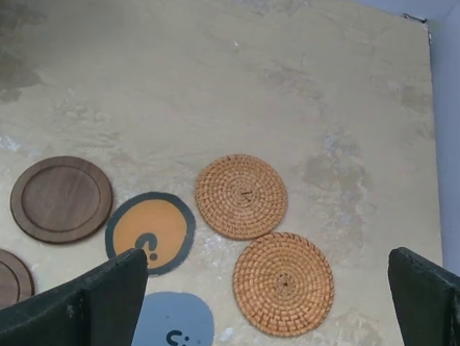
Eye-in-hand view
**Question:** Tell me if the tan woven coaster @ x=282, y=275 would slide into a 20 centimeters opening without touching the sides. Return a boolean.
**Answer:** true

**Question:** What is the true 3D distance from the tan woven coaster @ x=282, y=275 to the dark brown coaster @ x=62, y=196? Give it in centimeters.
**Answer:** Roughly 22.9 centimeters.

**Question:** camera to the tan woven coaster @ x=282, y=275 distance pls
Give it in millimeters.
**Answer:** The depth is 423 millimeters.

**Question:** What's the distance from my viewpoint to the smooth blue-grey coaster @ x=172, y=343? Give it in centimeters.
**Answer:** I'd say 37.4 centimeters.

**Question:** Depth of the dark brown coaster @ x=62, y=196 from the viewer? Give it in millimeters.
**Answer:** Roughly 391 millimeters from the viewpoint.

